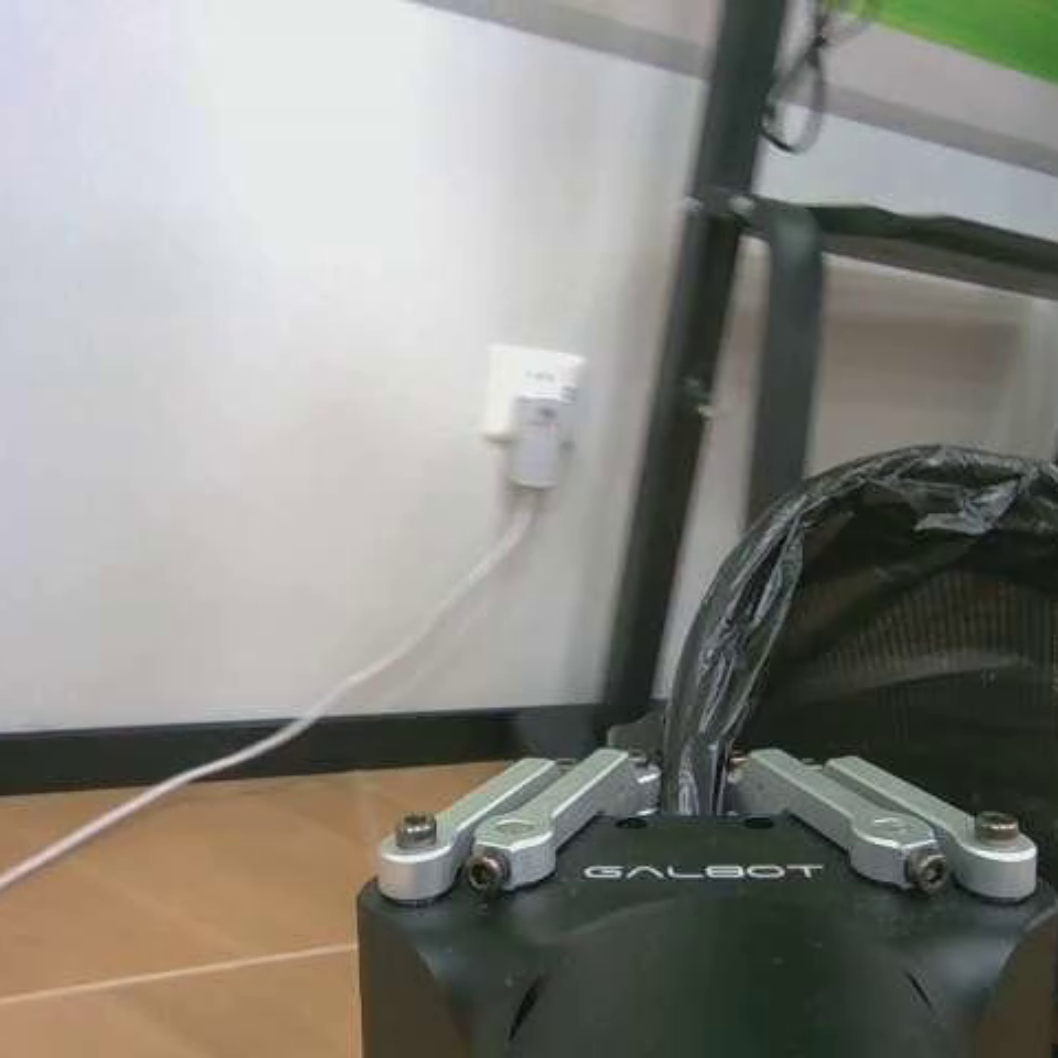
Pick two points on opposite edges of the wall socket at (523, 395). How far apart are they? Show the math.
True size ≈ 7.8 cm
Endpoints: (487, 391), (573, 401)
Apparent size = √((573 - 487)² + (401 - 391)²) = 87 px
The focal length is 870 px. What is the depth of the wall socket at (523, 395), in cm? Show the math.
Distance from the camera = focal length × true size / apparent size = 870 × 7.8 / 87 = 78.0 cm
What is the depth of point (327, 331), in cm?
72.1
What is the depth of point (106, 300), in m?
0.654
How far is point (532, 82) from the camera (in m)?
0.713
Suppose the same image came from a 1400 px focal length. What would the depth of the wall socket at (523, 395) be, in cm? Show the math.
Distance from the camera = focal length × true size / apparent size = 1400 × 7.8 / 87 = 125.5 cm
